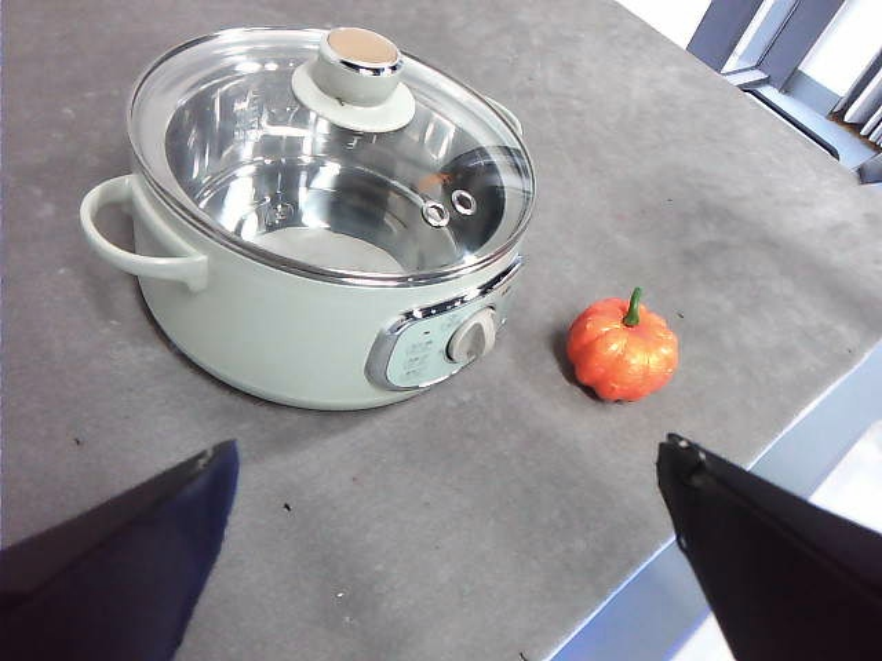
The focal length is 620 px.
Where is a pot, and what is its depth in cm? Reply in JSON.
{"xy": [325, 196], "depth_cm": 48.8}
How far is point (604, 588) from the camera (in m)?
0.39
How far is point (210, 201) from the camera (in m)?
0.41
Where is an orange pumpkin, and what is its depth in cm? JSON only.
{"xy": [620, 343], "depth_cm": 45.0}
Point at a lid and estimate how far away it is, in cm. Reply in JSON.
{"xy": [418, 203], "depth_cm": 47.7}
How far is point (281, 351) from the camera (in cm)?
34.5
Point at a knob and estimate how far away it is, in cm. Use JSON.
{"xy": [473, 340], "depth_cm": 37.5}
